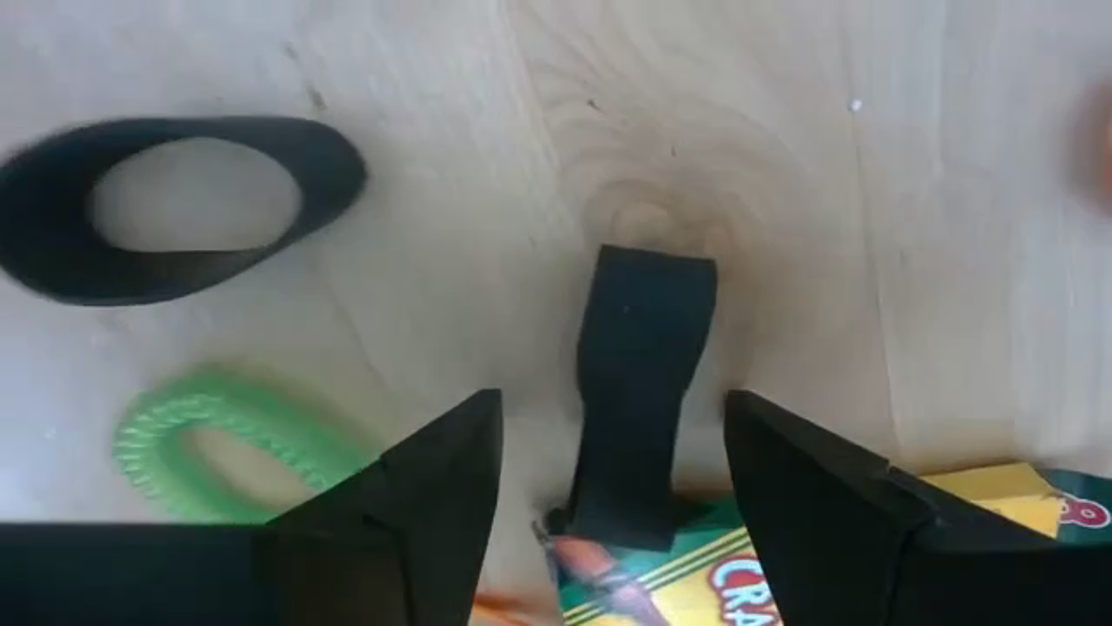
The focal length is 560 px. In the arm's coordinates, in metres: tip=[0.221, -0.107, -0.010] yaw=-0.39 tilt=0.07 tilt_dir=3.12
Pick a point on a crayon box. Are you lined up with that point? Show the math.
Crayon box: at (709, 588)
Going straight down, the gripper lands at: (613, 416)
Error right in the image ≈ 0.021 m
Error up in the image ≈ -0.035 m
Image right, in the arm's axes = (cos(yaw), sin(yaw)) = (cos(-0.39), sin(-0.39)) = (0.925, -0.380)
Image up, in the arm's axes = (-sin(yaw), cos(yaw)) = (0.380, 0.925)
Move = error right · image right + error up · image up = 0.021 · (0.925, -0.380) + (-0.035) · (0.380, 0.925) = (0.006, -0.040) m
New position = tip + move = (0.221, -0.107) + (0.006, -0.040) = (0.227, -0.147) m
Length of the move = √(0.006² + (-0.040)²) = 0.040 m
Lined up (within 0.02 m)? 0.040 ≥ 0.02, so no
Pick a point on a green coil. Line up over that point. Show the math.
Green coil: at (221, 447)
Going straight down, the gripper lands at: (613, 416)
Error right in the image ≈ -0.083 m
Error up in the image ≈ -0.011 m
Image right, in the arm's axes = (cos(yaw), sin(yaw)) = (cos(-0.39), sin(-0.39)) = (0.925, -0.380)
Image up, in the arm's axes = (-sin(yaw), cos(yaw)) = (0.380, 0.925)
Move = error right · image right + error up · image up = -0.083 · (0.925, -0.380) + (-0.011) · (0.380, 0.925) = (-0.081, 0.021) m
New position = tip + move = (0.221, -0.107) + (-0.081, 0.021) = (0.140, -0.086) m
Length of the move = √((-0.081)² + 0.021²) = 0.084 m
Lined up to begin with (within 0.02 m)? 0.084 ≥ 0.02, so no
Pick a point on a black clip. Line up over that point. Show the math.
Black clip: at (635, 399)
Going straight down, the gripper lands at: (613, 416)
Error right in the image ≈ 0.003 m
Error up in the image ≈ 0.013 m
Image right, in the arm's axes = (cos(yaw), sin(yaw)) = (cos(-0.39), sin(-0.39)) = (0.925, -0.380)
Image up, in the arm's axes = (-sin(yaw), cos(yaw)) = (0.380, 0.925)
Move = error right · image right + error up · image up = 0.003 · (0.925, -0.380) + 0.013 · (0.380, 0.925) = (0.008, 0.011) m
New position = tip + move = (0.221, -0.107) + (0.008, 0.011) = (0.229, -0.096) m
Length of the move = √(0.008² + 0.011²) = 0.014 m
Lined up to begin with (within 0.02 m)? 0.014 < 0.02, so yes
